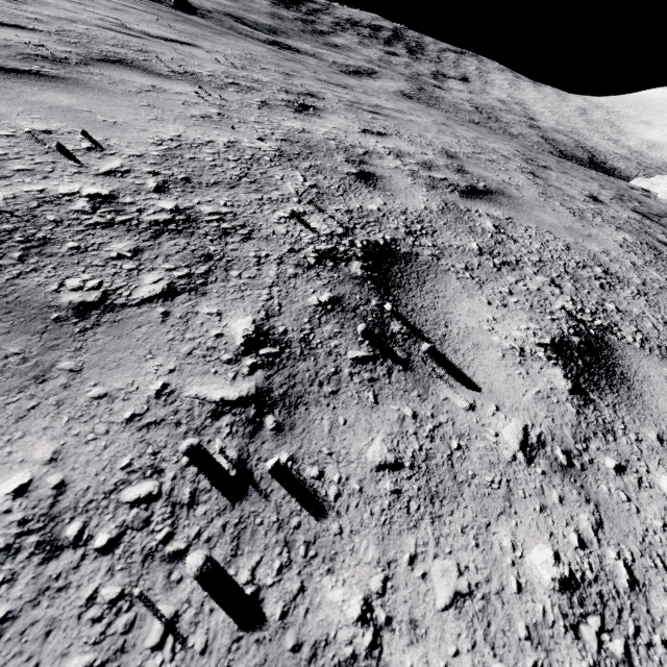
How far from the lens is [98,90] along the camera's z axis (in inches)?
101

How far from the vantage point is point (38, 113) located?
1.92 m

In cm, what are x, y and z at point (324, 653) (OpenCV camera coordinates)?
(-2, 57, 60)

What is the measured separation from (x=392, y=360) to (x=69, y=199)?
4.87 feet

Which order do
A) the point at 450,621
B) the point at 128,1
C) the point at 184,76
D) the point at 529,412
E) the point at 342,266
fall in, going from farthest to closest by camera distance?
the point at 128,1 → the point at 184,76 → the point at 342,266 → the point at 529,412 → the point at 450,621

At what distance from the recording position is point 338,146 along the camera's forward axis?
10.8 ft

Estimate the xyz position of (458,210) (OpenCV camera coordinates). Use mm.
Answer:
(1011, -1002, 2707)

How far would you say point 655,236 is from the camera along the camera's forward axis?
14.6 feet

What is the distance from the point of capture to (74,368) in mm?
868

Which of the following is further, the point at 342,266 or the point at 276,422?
the point at 342,266

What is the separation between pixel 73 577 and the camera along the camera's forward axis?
59cm

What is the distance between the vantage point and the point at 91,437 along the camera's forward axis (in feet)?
2.49

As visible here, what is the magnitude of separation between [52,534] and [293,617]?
1.56 feet

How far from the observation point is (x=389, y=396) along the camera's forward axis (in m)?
1.08

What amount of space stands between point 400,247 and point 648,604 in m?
1.64

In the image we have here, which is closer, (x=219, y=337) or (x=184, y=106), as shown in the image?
(x=219, y=337)

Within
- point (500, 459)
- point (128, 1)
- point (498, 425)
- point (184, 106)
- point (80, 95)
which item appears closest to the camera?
point (500, 459)

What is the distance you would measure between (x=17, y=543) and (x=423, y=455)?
0.90m

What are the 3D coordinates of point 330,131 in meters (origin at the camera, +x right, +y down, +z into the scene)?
(-0.03, -2.27, 3.75)

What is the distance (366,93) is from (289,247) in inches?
429

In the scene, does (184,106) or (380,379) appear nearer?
(380,379)

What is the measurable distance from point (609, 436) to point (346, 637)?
44.9 inches

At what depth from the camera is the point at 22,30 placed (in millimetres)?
3357
